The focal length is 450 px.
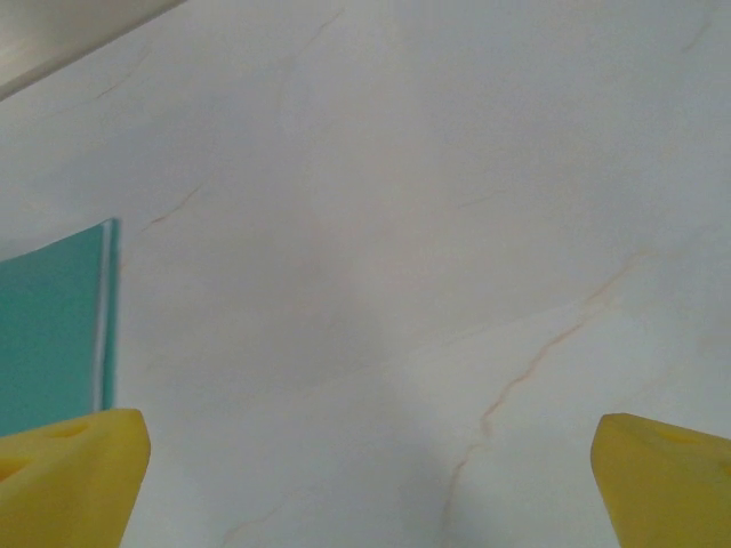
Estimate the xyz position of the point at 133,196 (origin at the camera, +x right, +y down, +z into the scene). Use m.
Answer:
(-0.175, -0.059, 0.339)

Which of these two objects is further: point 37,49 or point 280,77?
point 37,49

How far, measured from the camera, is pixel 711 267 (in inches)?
7.76

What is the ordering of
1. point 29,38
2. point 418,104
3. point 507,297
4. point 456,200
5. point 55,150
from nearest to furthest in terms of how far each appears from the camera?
1. point 507,297
2. point 456,200
3. point 418,104
4. point 55,150
5. point 29,38

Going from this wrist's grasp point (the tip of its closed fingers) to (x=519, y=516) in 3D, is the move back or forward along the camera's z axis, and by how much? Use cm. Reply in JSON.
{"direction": "forward", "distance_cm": 9.3}

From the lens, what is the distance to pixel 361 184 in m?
0.275

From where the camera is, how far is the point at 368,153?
0.926ft

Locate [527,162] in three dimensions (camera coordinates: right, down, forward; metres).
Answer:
(0.090, -0.061, 0.244)

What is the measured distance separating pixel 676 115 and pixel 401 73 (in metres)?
0.162

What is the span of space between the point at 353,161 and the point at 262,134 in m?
0.080

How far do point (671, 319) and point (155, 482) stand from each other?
271mm

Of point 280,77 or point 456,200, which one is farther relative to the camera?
point 280,77

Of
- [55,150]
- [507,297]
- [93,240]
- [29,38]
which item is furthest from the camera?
[29,38]

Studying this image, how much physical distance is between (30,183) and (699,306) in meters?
0.491

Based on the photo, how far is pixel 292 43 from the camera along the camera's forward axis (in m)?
0.346

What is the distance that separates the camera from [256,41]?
14.25 inches

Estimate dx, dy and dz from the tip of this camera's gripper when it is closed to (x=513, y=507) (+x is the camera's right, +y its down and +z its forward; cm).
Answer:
(6.2, 6.5, 9.5)

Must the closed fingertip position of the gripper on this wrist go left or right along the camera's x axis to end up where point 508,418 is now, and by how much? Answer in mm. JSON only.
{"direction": "right", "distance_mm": 64}

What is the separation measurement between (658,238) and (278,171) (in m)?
0.222

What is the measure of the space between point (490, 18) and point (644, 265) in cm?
19.0

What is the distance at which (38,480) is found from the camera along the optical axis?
0.065m

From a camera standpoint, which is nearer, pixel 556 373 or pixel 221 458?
pixel 556 373

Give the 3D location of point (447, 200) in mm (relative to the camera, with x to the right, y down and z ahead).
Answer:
(47, -41, 252)

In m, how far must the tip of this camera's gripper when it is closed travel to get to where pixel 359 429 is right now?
0.134

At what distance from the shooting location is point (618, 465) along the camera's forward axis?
0.085 m

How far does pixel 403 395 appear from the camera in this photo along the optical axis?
0.220 meters

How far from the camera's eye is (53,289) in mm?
328
